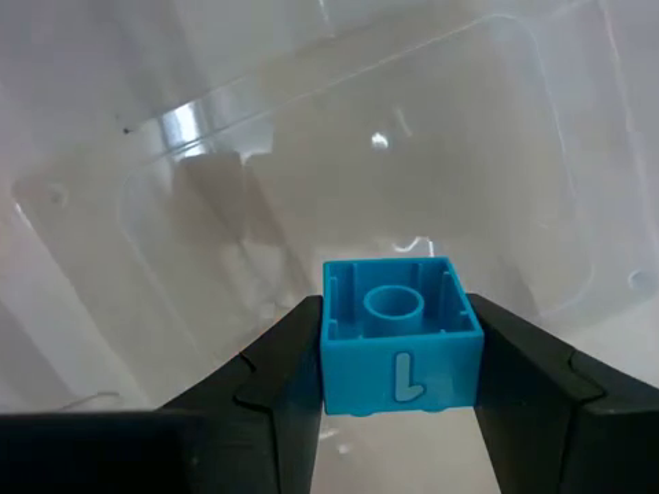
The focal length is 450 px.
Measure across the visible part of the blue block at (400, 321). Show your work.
Real span ≈ 3.5 cm
Edge pixels: (398, 258), (404, 410)
Span in pixels = √((404 − 398)² + (410 − 258)²) = 152 px
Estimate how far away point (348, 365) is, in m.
0.085
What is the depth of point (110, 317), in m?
0.160
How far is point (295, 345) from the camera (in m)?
0.078
